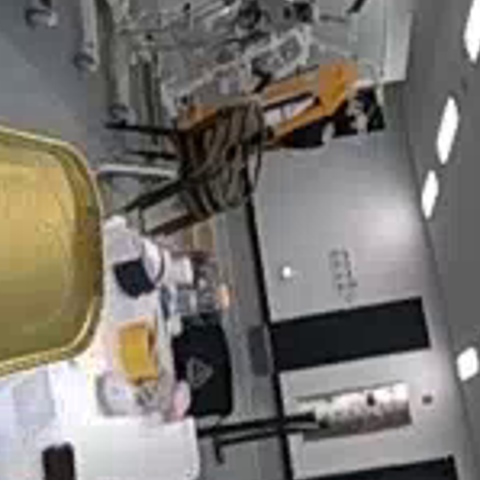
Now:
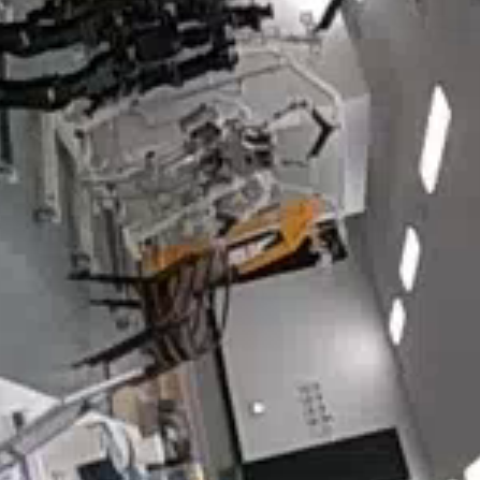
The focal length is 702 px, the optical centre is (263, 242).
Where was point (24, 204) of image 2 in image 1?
[64, 51]
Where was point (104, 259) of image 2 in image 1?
[141, 111]
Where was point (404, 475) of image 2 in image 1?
[425, 341]
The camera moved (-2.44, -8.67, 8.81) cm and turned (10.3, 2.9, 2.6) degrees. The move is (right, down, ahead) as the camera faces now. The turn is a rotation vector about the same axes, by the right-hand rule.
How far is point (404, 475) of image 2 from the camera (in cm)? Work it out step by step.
Match in image 1: (425, 341)
Lens distortion: small
Without the rotation = (425, 341) rotated by (-10.3, -2.9, -2.6) degrees = (401, 466)
Disparity in y = 466 - 475 = -9 px, too small to triangulate
Depth: about 725.5 cm
